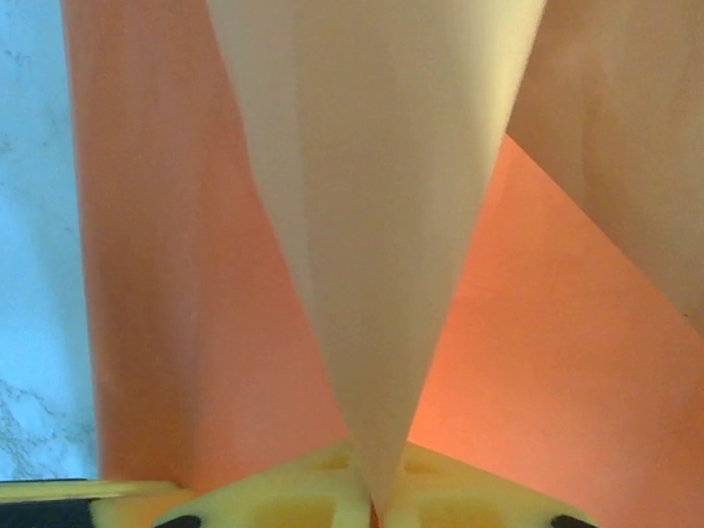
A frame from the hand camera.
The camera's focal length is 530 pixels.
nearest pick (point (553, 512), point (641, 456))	point (553, 512)
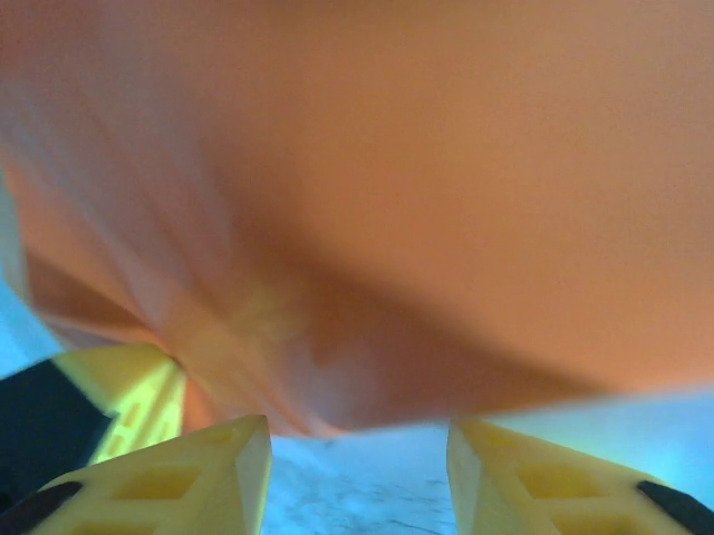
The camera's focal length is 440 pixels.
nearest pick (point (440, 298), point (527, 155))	point (527, 155)
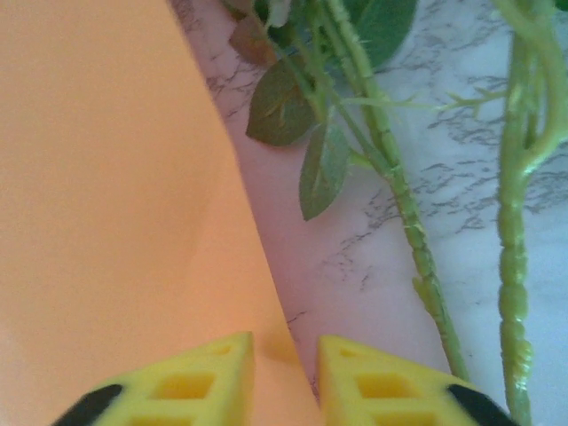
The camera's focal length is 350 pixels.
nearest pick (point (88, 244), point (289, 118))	point (289, 118)
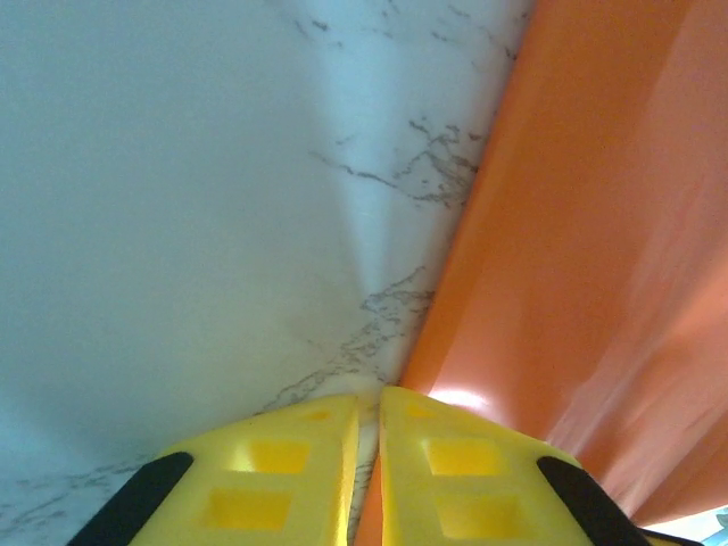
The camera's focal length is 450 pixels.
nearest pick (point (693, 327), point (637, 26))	point (637, 26)
